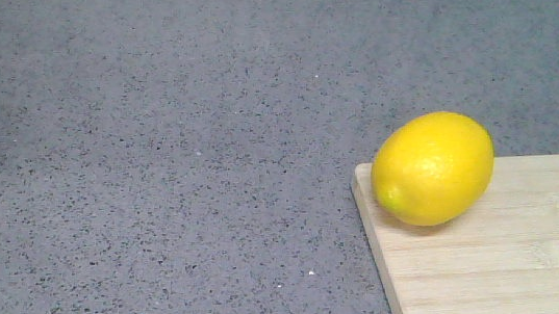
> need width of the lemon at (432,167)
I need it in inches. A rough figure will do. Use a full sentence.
The width of the lemon at (432,167) is 3in.
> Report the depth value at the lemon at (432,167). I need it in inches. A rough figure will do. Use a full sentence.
The camera is separated from the lemon at (432,167) by 12in.
